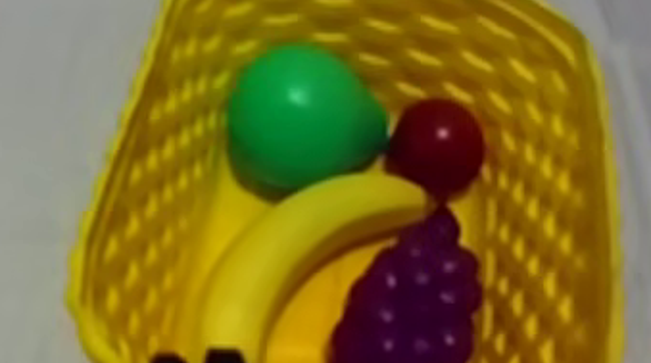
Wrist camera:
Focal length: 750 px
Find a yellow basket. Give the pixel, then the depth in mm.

(137, 169), 263 mm

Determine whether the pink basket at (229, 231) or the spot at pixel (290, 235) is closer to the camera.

No pink basket in this image

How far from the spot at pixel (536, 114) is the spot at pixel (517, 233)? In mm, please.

55 mm

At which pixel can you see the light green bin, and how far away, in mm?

Not in view

